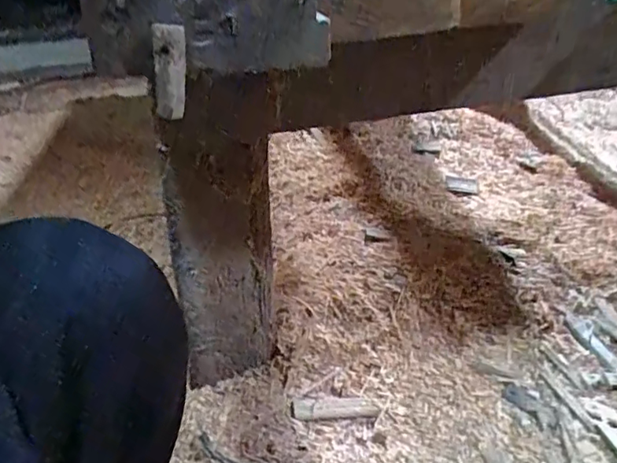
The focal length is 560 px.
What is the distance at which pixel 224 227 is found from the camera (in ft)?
2.08

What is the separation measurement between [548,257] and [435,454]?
0.41m

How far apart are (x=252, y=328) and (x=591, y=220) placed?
2.104 feet

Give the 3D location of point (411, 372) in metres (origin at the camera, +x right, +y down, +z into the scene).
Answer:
(0.133, 0.182, 0.724)

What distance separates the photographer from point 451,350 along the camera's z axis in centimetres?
74.6

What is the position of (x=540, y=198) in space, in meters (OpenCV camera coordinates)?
(0.441, -0.062, 1.061)

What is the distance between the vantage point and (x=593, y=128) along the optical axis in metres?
2.06

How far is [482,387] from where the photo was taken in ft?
2.34

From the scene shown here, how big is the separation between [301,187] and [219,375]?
48.5cm

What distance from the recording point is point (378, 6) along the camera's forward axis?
0.34 metres

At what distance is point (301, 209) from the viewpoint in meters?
1.03

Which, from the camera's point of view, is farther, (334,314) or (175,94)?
(334,314)

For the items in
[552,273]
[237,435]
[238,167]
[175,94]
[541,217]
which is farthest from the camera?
[541,217]

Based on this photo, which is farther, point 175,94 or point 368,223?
point 368,223

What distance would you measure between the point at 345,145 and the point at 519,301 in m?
0.56

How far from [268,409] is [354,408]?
0.10 m

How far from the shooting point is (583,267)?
0.86 metres

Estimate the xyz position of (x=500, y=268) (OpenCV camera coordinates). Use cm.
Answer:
(29.8, 5.7, 86.6)

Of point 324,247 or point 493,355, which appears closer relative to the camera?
point 493,355

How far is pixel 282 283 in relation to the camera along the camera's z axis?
787 millimetres

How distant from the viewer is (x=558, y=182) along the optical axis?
112.2cm

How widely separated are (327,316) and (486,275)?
26.6cm

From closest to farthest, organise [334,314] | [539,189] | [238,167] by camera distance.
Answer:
[238,167]
[334,314]
[539,189]
